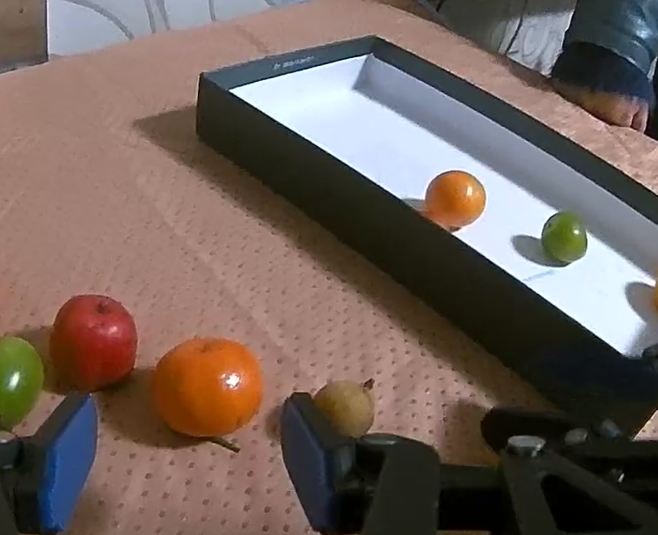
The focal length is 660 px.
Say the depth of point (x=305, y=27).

about 591 mm

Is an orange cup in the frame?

no

